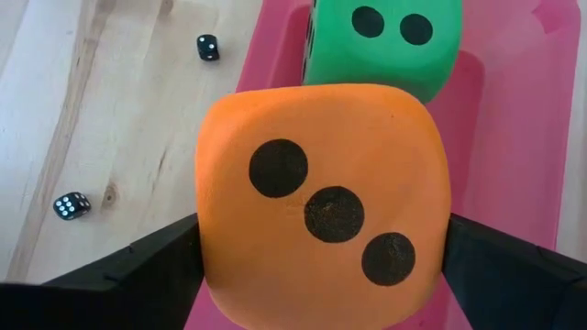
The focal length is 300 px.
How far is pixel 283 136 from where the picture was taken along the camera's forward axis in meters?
0.083

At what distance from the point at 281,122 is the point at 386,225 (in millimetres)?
43

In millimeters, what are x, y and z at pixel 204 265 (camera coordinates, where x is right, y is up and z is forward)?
(-28, -30, 90)

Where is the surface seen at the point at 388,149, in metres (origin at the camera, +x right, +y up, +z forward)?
(0.026, 0.005, 0.085)

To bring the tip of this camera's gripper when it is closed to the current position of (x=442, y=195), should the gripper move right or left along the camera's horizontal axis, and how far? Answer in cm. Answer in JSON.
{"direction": "right", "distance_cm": 3.3}

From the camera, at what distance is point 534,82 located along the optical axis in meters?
0.203

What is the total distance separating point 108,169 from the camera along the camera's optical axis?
8.02 inches

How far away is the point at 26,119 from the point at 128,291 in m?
0.216

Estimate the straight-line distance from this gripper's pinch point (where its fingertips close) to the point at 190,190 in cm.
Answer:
12.9

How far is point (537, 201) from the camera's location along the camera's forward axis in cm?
18.4

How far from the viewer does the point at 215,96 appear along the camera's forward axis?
0.217 meters

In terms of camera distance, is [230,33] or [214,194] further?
[230,33]

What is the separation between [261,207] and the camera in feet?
0.279

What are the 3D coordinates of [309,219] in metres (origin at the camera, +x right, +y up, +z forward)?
(0.004, -0.015, 0.086)

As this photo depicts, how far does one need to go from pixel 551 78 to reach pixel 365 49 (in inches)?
5.41

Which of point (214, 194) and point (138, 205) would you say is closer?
point (214, 194)

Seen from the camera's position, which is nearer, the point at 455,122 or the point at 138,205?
the point at 138,205

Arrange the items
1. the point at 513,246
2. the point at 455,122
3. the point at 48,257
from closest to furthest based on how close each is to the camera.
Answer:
the point at 513,246
the point at 48,257
the point at 455,122

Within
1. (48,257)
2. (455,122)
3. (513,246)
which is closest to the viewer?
(513,246)

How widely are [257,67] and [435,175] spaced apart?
0.565 ft

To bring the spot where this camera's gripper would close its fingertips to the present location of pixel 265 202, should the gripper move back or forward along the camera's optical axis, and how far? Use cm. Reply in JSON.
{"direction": "back", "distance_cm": 2.5}

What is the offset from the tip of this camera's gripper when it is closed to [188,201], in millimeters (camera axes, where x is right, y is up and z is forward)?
(-85, -4, 97)

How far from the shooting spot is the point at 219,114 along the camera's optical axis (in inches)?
3.46

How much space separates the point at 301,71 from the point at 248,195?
0.535 ft

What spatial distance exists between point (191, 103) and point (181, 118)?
1.4cm

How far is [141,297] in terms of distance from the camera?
0.211 feet

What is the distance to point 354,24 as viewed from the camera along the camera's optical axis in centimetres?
14.8
